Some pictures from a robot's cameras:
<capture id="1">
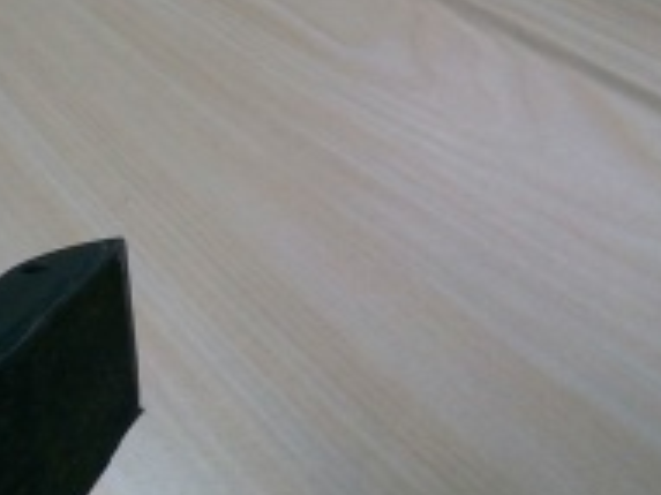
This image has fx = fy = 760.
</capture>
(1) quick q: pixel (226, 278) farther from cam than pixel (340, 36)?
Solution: Nope.
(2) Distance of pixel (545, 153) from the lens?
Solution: About 18.8 centimeters.
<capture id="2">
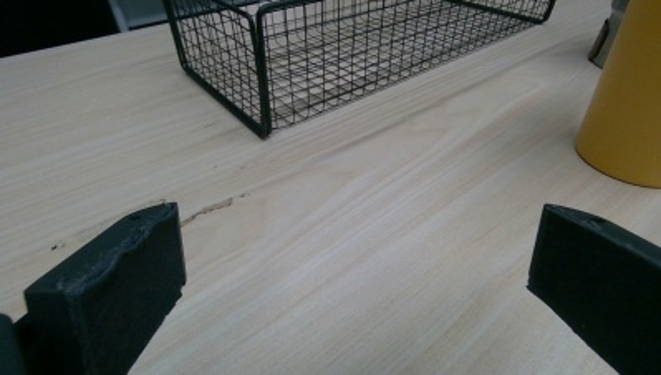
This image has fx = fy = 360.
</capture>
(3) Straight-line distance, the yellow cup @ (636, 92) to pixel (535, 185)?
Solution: About 6.5 centimeters.
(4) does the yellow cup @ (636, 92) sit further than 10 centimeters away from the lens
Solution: Yep.
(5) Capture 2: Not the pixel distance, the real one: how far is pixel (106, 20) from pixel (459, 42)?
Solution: About 193.1 centimeters.
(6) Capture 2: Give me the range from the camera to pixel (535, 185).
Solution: About 20.4 centimeters.
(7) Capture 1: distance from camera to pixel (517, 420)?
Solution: About 15.4 centimeters.
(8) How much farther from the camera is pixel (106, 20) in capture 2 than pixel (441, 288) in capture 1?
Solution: 154.2 centimeters.
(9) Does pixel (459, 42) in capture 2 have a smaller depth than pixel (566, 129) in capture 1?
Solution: Nope.
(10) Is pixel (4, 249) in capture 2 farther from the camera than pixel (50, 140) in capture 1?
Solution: Nope.
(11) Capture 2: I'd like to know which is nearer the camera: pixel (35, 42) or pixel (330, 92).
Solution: Pixel (330, 92).
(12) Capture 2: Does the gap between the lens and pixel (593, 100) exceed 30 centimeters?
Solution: Nope.
